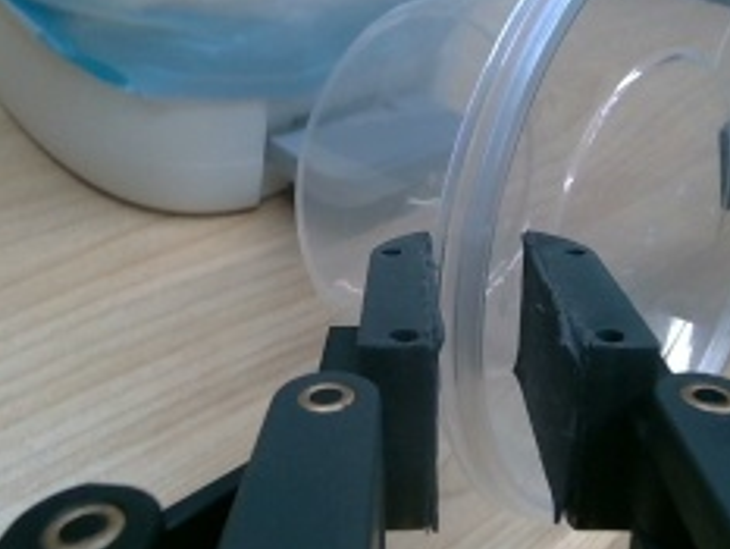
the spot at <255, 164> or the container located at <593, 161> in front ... The container located at <593, 161>
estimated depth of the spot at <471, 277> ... 95 millimeters
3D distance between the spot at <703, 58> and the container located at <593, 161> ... 34 millimeters
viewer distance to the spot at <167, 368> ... 183 millimeters
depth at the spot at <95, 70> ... 186 millimeters
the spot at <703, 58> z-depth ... 149 millimeters
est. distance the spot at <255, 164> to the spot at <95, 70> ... 54 millimeters
